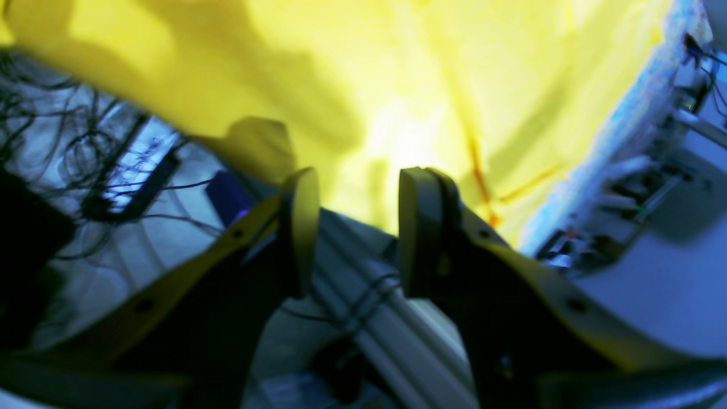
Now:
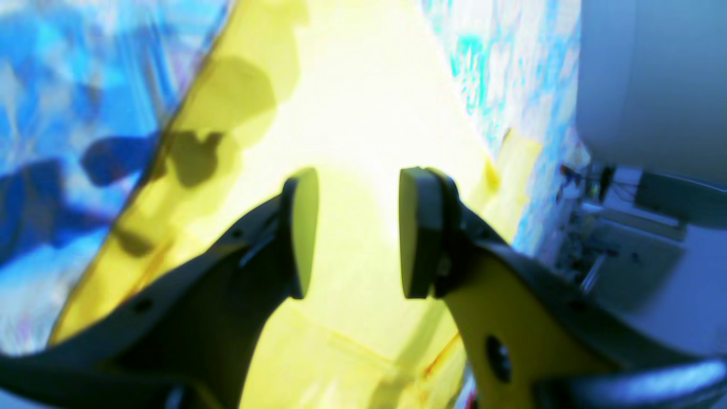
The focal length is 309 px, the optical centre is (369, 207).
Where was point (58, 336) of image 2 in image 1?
out of view
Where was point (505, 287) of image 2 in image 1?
on the gripper
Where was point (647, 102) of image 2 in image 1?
out of view
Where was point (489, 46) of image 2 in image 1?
out of view
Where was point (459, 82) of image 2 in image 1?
out of view
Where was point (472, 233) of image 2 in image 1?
on the gripper
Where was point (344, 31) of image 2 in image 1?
out of view
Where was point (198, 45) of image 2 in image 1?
out of view
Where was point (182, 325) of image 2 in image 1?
on the gripper
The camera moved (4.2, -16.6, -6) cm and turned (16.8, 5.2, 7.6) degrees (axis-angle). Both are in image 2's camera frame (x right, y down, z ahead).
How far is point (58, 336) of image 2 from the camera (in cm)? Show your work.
In image 1: out of view, so can't triangulate
Depth: about 13.4 cm
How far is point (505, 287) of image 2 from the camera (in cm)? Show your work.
In image 1: it moves with the camera, so can't triangulate
Depth: about 7.1 cm
